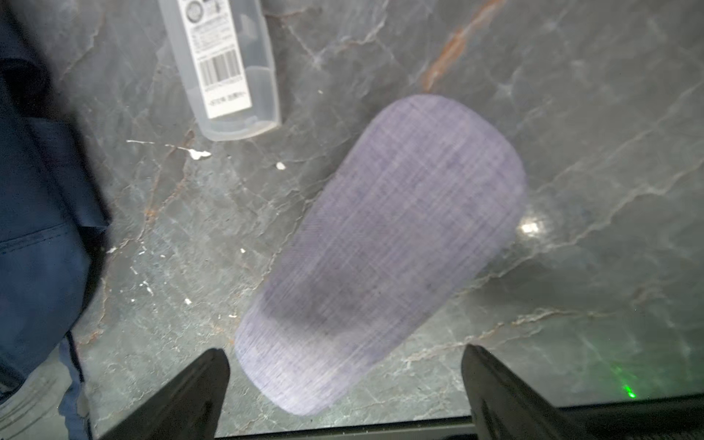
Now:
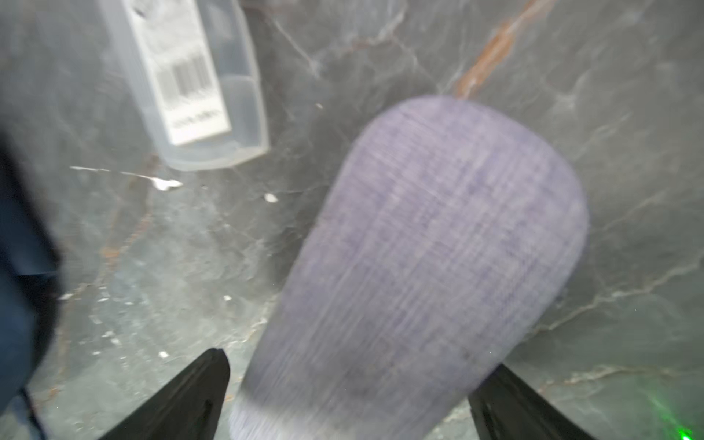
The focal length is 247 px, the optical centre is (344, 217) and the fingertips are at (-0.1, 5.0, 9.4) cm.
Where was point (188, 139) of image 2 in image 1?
[220, 114]
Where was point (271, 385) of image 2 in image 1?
[279, 299]
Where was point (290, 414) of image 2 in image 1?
[291, 323]
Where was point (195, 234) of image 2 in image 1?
[219, 196]
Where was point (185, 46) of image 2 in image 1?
[221, 44]
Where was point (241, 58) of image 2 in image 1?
[262, 53]
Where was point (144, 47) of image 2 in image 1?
[192, 44]
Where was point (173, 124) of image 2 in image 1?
[209, 102]
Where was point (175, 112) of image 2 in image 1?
[211, 93]
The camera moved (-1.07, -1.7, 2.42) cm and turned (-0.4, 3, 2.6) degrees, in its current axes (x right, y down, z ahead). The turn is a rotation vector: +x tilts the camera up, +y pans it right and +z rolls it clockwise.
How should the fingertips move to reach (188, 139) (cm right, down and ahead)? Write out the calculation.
In image 1: (220, 114)
Lens distortion: small, but non-square pixels can throw off triangulation
Estimated depth: about 8.3 cm
Right of the camera = (x - centre x) * depth / focal length = (188 - 344) * 8.3 / 247 = -5.2 cm
Down from the camera = (y - centre y) * depth / focal length = (139 - 217) * 8.3 / 247 = -2.6 cm
Offset = (right, down, depth) - fingertips = (-5.2, -2.6, 8.3) - (-0.1, 5.0, 9.4) = (-5.1, -7.6, -1.1) cm
Would the fingertips close on that exact spot? no
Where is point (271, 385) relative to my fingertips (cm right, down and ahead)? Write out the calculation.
In image 1: (279, 299)
Lens distortion: small
With the camera's turn undone = (279, 299) rotated by (0.4, -3, -2.6) degrees = (269, 301)
Parallax in y = 301 - 385 = -84 px
Pixels from centre = 301 - 217 = 84 px
Depth = (focal length * move down - pixels from centre * move ahead) / parallax = (247 * (-1.7) - 84 * 2.42) / (-84) = (-419.9 - 203.28) / (-84) = -623.18 / (-84) = 7.4 cm
Right of the camera: about -2.2 cm
Down from the camera: about 4.7 cm
Offset = (right, down, depth) - fingertips = (-2.2, 4.7, 7.4) - (-0.1, 5.0, 9.4) = (-2.1, -0.3, -2.0) cm
Would the fingertips close on that exact spot? maybe
